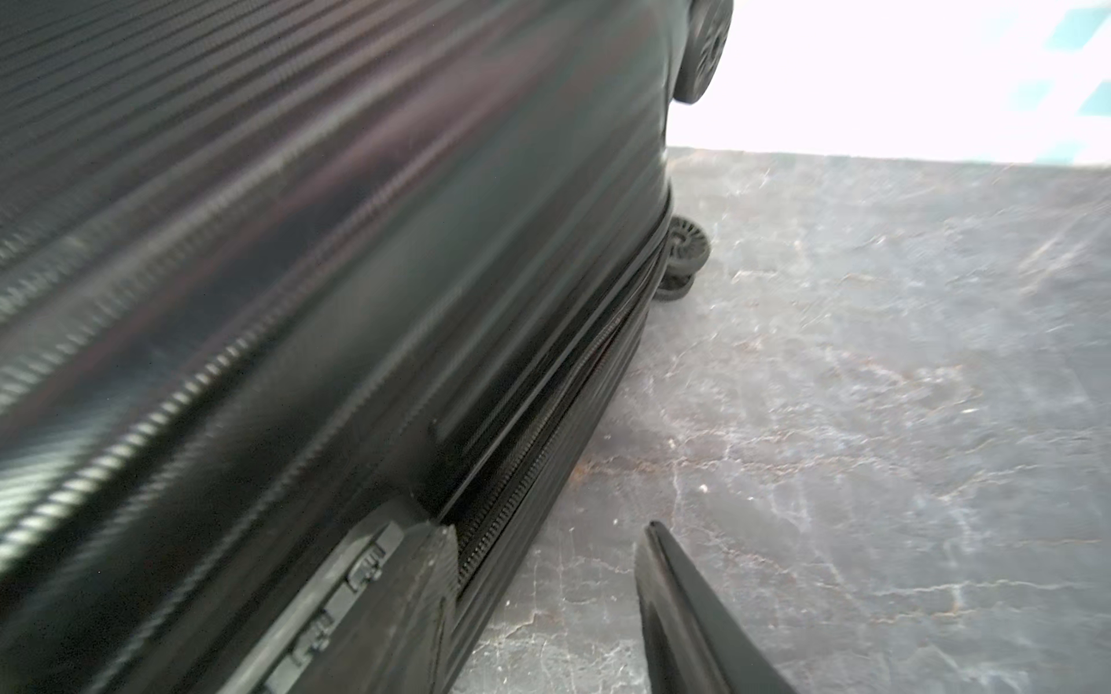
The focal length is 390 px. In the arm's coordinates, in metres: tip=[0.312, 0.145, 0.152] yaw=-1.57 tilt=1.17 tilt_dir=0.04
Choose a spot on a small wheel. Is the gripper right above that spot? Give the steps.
Small wheel: pixel (688, 256)
Going straight down, the gripper lands at: (577, 630)
Error right in the image ~ 0.103 m
Error up in the image ~ 0.234 m
Image right, in the arm's axes = (cos(yaw), sin(yaw)) = (cos(-1.57), sin(-1.57)) = (0.001, -1.000)
Image up, in the arm's axes = (-sin(yaw), cos(yaw)) = (1.000, 0.001)
Move = error right * image right + error up * image up = 0.103 * (0.001, -1.000) + 0.234 * (1.000, 0.001) = (0.234, -0.103) m
Target = tip + move = (0.312, 0.145) + (0.234, -0.103) = (0.546, 0.042) m
Distance to move = sqrt(0.234**2 + (-0.103)**2) = 0.256 m
Lined up (within 0.02 m)? 0.256 >= 0.02, so no
